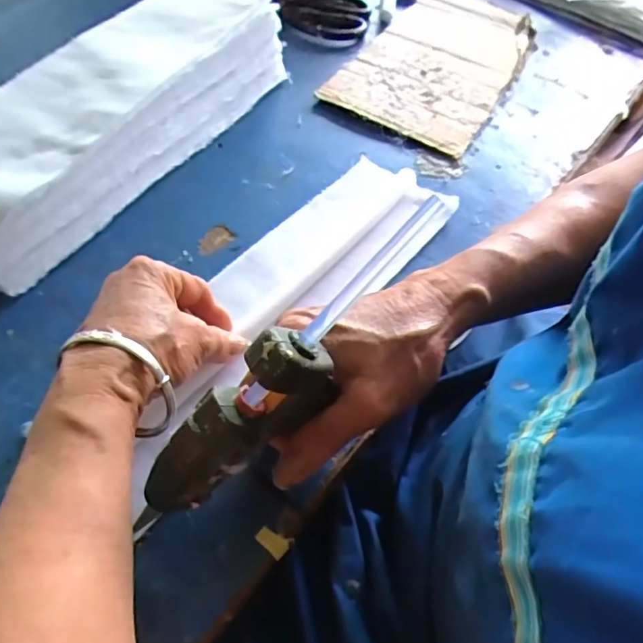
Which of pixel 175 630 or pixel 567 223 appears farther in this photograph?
pixel 567 223

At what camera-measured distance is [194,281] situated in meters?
0.30

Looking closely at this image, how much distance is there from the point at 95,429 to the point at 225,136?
33.6cm

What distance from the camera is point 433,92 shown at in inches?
20.25

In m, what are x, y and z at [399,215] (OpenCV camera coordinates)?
(0.059, -0.081, 0.415)

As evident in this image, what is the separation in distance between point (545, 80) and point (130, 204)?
1.399 ft

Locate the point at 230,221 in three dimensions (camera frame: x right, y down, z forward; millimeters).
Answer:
(-71, -76, 403)

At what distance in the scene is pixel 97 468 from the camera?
18.5 cm

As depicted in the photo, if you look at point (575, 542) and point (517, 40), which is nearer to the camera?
point (575, 542)

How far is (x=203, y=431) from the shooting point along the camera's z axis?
0.704 ft

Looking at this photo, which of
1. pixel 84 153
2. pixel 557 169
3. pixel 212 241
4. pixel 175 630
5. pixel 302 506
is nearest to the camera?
pixel 175 630

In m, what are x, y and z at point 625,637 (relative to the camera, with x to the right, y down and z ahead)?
(0.063, 0.066, 0.109)

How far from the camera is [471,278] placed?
26.1 centimetres

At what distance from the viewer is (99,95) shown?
376 mm

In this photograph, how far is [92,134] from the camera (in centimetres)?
35.2

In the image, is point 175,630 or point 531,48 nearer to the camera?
point 175,630

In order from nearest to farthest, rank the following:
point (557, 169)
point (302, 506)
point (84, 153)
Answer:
point (302, 506), point (84, 153), point (557, 169)

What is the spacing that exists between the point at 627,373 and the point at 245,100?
40.4 cm

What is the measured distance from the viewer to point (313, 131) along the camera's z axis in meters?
0.48

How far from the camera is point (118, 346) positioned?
0.726 ft

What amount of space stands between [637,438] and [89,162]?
346 millimetres

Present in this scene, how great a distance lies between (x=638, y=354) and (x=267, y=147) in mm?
358
